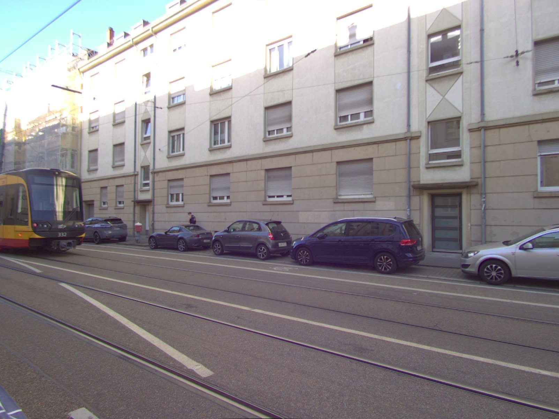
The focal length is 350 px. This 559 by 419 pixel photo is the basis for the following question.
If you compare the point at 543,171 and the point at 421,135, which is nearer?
the point at 543,171

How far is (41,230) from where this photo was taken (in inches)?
474

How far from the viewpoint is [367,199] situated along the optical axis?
1487cm

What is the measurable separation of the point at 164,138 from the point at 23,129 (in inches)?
941

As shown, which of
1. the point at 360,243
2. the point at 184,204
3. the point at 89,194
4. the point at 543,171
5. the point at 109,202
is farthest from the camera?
the point at 109,202

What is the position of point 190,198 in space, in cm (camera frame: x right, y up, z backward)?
(-557, 69, -2159)

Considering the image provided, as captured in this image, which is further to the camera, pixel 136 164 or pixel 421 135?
pixel 136 164

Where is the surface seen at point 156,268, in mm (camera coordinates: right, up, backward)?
(-3682, -1717, -10275)

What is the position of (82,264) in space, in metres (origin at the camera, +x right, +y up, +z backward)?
(-6.48, -1.76, -11.19)

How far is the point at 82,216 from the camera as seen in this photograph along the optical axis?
13.4 metres

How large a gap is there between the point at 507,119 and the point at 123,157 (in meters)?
24.2

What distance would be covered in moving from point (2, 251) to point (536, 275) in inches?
702

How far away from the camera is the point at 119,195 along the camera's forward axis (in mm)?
26821

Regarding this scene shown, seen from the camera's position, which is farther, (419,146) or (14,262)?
(419,146)

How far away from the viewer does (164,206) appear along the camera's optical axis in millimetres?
23068

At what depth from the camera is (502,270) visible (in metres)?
8.89

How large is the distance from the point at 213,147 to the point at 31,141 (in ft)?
76.9

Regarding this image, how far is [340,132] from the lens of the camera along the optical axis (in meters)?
15.8

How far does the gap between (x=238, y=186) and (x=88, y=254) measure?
8.12 meters

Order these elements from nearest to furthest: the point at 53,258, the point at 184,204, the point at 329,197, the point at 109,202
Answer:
the point at 53,258 → the point at 329,197 → the point at 184,204 → the point at 109,202

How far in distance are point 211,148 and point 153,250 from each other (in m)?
6.92

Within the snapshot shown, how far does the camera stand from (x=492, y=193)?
1238cm

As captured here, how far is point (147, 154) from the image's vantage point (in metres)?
24.5
